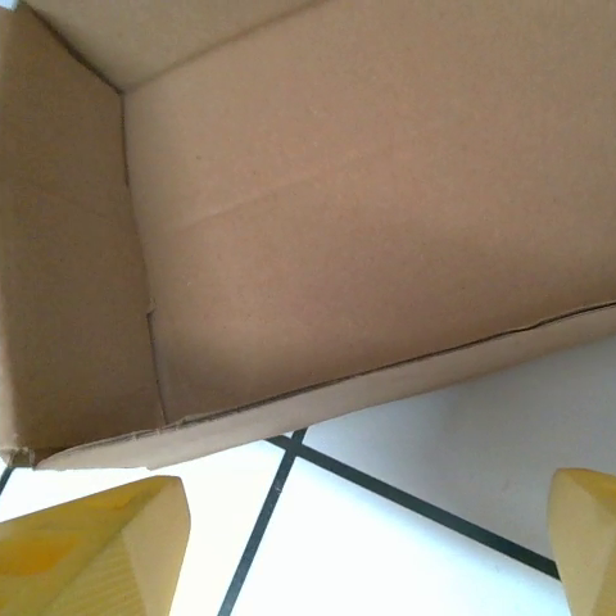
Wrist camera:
lateral correction for the cardboard near (353, 205):
Left 0.3 cm.
